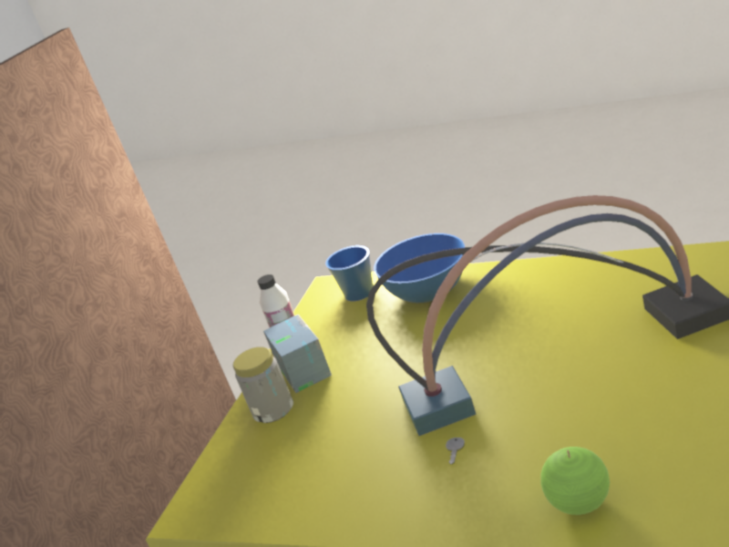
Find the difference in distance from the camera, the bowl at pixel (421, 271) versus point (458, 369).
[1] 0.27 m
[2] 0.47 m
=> 1
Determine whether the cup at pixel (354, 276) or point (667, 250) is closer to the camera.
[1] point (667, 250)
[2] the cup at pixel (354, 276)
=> 1
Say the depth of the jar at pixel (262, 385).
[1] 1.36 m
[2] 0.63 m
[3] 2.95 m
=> 1
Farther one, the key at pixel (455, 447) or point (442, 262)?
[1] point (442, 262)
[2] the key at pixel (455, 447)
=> 1
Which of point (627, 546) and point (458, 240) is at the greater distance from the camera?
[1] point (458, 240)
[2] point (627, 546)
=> 1
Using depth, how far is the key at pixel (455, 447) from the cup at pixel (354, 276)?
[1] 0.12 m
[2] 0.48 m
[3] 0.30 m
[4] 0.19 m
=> 2
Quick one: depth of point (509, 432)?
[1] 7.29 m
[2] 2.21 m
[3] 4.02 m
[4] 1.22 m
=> 4
